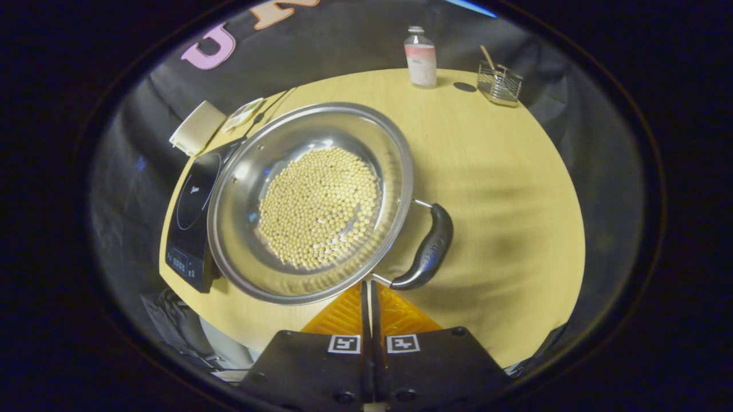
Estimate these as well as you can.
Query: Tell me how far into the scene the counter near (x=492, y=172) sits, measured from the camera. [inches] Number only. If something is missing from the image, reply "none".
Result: 9.1
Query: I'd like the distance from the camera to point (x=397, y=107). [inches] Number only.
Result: 12.9
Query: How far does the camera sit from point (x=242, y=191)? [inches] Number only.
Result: 10.5
